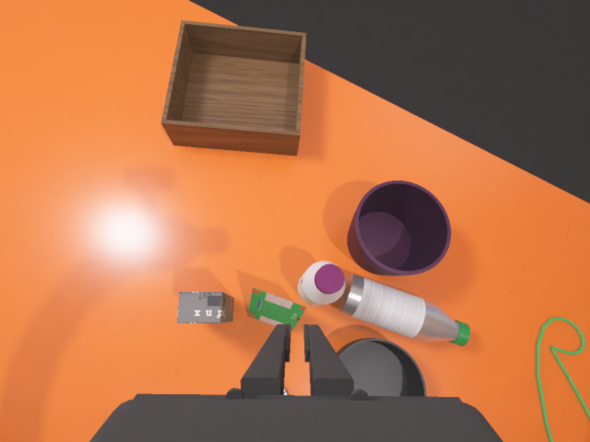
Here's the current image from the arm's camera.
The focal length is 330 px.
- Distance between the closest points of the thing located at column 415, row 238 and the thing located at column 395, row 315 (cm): 1.1
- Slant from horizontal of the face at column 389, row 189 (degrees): 84
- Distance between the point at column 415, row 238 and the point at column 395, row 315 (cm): 12.0
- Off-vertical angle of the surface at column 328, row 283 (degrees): 90
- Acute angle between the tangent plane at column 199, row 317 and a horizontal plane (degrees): 1
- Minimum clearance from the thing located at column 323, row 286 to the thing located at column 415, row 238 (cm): 3.4
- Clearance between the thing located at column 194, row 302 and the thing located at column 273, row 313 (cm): 1.9
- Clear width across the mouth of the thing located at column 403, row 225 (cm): 10.8
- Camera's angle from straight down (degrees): 17
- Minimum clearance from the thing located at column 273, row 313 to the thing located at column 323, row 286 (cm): 1.1
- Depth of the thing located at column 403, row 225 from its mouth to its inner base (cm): 8.4
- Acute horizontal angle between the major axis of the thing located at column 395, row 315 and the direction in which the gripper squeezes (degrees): 19
